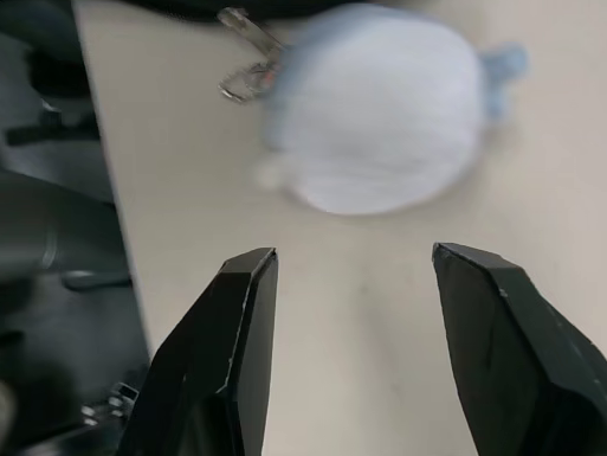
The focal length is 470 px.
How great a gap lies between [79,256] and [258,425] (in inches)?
16.93

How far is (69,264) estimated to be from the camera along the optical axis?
0.44 meters

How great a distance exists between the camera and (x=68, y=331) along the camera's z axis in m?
0.85

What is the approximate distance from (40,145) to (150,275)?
2.673ft

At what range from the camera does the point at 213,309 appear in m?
0.07

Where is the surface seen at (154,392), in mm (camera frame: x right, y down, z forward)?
(-20, 22, 63)

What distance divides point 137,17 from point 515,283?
0.20 meters

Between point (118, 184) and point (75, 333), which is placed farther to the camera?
point (75, 333)

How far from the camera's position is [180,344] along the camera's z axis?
0.07 metres

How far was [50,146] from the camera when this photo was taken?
0.87m

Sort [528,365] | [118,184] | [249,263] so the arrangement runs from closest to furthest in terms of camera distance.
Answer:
[528,365]
[249,263]
[118,184]

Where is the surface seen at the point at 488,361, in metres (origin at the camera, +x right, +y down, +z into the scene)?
(0.030, 0.022, 0.076)

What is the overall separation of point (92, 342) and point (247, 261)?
0.87 metres

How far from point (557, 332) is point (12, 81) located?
102.9 cm

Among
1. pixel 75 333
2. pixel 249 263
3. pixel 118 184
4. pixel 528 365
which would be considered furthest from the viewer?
pixel 75 333

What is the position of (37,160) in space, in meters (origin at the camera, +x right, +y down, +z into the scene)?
(-0.500, -0.127, 0.865)

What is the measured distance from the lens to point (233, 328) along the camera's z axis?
0.233 feet

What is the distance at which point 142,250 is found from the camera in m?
0.20

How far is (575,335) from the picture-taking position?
0.221ft

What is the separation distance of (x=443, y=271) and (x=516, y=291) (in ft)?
0.09

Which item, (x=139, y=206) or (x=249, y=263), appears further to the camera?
(x=139, y=206)

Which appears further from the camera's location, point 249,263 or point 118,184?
point 118,184

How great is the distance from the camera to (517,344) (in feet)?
0.22
